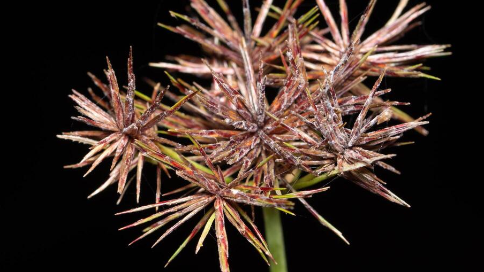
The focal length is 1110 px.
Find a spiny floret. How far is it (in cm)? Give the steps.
Position in the image: (257, 113)
Endpoints: (68, 166), (442, 47)
Size in the image = √((442 - 68)² + (166 - 47)²) = 392 px
Actual size ≈ 4.2 cm
Depth = focal length × actual size / size in the image = 1110 × 4.2 / 392 = 11.9 cm
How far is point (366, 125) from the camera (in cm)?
11.5
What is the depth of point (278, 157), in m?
0.116
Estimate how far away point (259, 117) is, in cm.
11.5
